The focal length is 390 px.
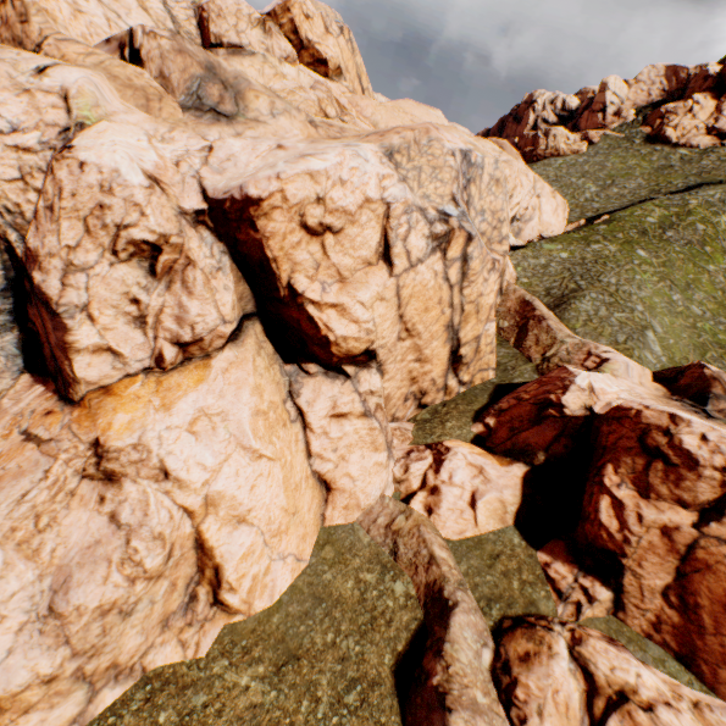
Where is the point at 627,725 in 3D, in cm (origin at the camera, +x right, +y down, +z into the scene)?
(796, 1093, 1157)

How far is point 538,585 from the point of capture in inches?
638

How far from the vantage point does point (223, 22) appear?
3155 centimetres

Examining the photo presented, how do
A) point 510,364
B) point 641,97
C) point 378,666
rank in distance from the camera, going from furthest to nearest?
point 641,97 > point 510,364 > point 378,666

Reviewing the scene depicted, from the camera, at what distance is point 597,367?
26.1 metres

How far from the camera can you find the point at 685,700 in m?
12.7

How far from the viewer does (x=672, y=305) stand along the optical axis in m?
33.8

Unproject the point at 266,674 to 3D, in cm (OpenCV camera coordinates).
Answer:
(-330, 1060, 1296)

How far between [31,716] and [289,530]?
9.04m

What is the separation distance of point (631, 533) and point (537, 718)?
7.68m

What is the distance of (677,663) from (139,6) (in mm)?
48935

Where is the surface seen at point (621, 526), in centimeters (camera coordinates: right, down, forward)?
(1049, 666, 1581)

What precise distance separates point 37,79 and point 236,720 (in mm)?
26703

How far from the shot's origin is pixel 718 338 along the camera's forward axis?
106 feet

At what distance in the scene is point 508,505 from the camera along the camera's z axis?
62.2ft

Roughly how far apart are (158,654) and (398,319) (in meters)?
16.5

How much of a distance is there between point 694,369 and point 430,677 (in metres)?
25.5

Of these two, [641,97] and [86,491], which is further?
[641,97]

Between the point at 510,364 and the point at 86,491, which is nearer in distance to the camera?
the point at 86,491

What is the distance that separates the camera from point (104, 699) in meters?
12.0

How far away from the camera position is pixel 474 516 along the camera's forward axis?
18432mm

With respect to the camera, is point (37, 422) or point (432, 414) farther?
point (432, 414)

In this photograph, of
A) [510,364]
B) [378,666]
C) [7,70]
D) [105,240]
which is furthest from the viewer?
[510,364]
